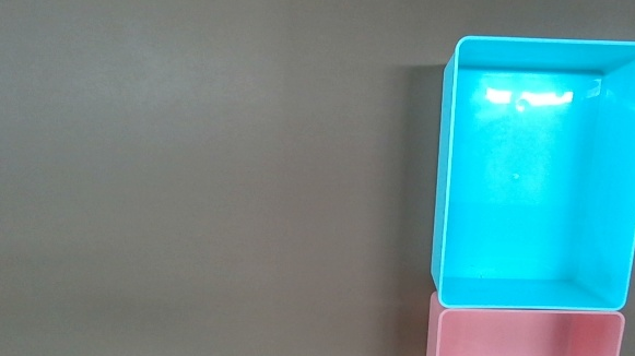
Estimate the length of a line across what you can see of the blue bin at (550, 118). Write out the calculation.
Actual span ≈ 32.0 cm
Edges: (538, 309), (556, 39)
Span in the image = √((556 − 538)² + (309 − 39)²) = 271 px
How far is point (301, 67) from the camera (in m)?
0.565
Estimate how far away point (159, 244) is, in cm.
60.9
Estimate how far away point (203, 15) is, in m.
0.551
